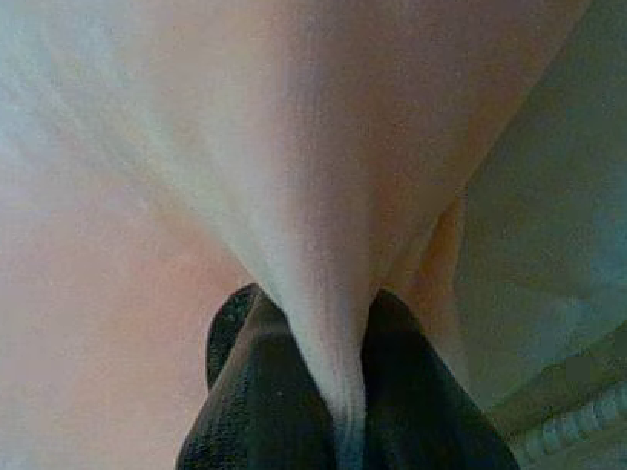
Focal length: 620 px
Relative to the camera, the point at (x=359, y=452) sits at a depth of 6 centimetres.
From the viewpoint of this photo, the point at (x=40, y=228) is 14 centimetres away.
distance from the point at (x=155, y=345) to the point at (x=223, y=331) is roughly 5 centimetres
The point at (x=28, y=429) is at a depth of 14 centimetres.
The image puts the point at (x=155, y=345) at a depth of 12 centimetres.
